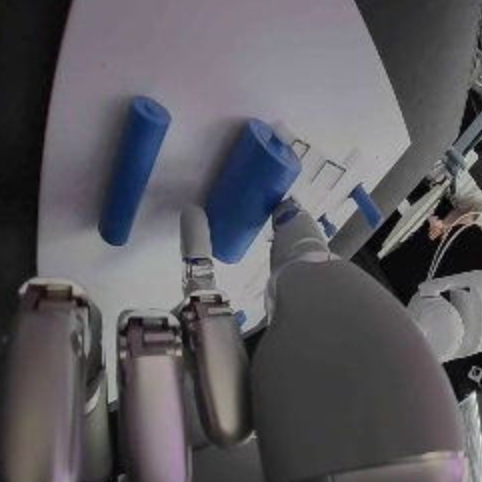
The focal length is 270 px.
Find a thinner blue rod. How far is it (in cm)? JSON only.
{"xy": [135, 169], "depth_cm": 8.3}
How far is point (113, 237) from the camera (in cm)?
9.9
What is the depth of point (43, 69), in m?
0.06
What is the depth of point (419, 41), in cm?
15.0
